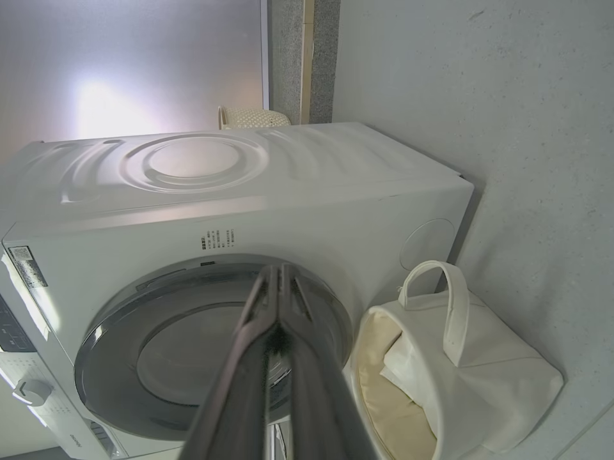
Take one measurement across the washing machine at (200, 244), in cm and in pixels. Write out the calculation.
True span ≈ 83.3 cm
Edges: (8, 384), (363, 126)
Span in pixels = √((363 − 8)² + (384 − 126)²) = 439 px
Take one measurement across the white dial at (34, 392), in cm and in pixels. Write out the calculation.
True span ≈ 5.2 cm
Edges: (18, 384), (46, 399)
Span in pixels = √((46 − 18)² + (399 − 384)²) = 32 px
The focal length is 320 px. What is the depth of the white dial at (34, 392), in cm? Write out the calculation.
Distance = focal length × true span / span in pixels = 320 × 5.2 / 32 = 52.0 cm
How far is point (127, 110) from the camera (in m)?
1.07
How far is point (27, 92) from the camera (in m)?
0.96
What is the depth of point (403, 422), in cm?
57.7
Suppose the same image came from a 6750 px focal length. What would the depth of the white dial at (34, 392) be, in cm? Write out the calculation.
Distance = focal length × true span / span in pixels = 6750 × 5.2 / 32 = 1096.9 cm
